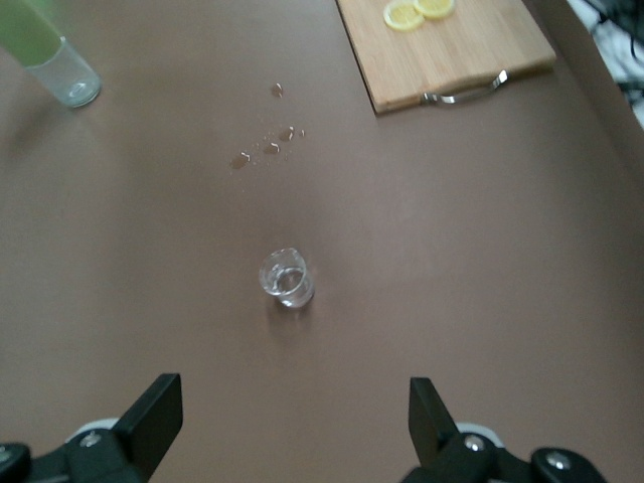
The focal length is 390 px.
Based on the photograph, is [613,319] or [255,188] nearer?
[613,319]

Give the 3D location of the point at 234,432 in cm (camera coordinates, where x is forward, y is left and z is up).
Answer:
(39.4, 9.1, -19.3)

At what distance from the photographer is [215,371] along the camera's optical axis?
42.1 centimetres

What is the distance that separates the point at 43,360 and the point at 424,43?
63.4 cm

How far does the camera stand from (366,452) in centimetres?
36.9

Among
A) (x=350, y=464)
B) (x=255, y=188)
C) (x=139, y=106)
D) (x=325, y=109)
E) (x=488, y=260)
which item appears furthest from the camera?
(x=139, y=106)

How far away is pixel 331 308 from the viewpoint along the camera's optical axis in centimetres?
43.0

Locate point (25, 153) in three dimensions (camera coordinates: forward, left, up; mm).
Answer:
(598, 464, 139)

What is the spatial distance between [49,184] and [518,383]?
2.163 ft

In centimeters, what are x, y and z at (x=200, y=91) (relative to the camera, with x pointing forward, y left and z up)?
(59.4, 19.0, 23.3)

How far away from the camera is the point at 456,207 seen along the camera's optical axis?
45.4cm

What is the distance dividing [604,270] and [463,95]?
0.893 ft

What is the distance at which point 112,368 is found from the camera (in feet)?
1.445

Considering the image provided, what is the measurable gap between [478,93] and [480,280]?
10.17 inches

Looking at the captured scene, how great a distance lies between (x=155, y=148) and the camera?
562mm

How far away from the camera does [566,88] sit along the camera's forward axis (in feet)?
1.626

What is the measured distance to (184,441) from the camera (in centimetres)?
39.7

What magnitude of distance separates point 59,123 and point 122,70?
131 millimetres

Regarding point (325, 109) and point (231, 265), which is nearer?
point (231, 265)

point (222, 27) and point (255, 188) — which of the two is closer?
point (255, 188)

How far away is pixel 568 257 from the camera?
0.411 m

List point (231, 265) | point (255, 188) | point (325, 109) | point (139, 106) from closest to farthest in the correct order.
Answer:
1. point (231, 265)
2. point (255, 188)
3. point (325, 109)
4. point (139, 106)

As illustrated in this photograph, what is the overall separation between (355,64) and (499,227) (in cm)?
31.5
